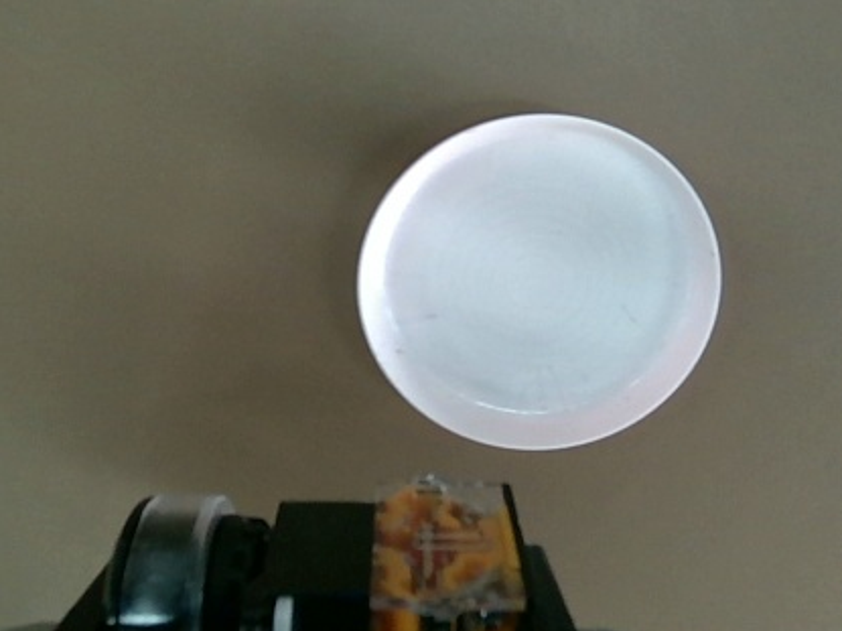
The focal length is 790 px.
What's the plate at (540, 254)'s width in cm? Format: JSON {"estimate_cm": 18.5}
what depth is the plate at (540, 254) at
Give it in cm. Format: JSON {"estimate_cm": 41.6}
